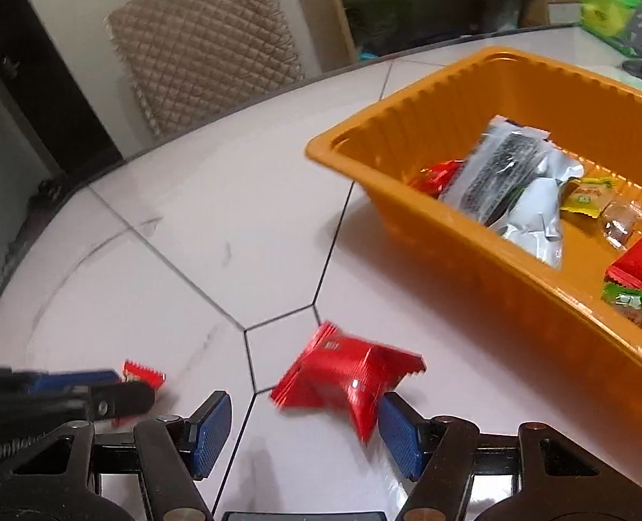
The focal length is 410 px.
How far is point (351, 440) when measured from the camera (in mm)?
180

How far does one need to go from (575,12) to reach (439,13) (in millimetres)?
462

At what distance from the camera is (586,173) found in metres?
0.256

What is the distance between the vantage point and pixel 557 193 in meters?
0.213

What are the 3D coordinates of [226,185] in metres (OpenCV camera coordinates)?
(-0.086, -0.070, 0.365)

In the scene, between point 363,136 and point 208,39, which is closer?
point 363,136

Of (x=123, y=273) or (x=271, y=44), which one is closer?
(x=123, y=273)

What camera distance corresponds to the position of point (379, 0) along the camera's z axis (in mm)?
1114

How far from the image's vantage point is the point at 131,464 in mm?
77

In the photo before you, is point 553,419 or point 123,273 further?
point 123,273

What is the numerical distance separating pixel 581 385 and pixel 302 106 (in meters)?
0.394

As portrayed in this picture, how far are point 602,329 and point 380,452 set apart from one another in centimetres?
11.2

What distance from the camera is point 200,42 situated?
2.989 feet

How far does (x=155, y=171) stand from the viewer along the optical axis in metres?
0.438

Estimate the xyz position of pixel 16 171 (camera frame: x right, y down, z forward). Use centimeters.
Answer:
(-209.9, -68.7, 222.5)

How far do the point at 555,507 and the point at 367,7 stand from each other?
1.367 metres

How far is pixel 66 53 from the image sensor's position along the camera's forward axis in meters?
0.985
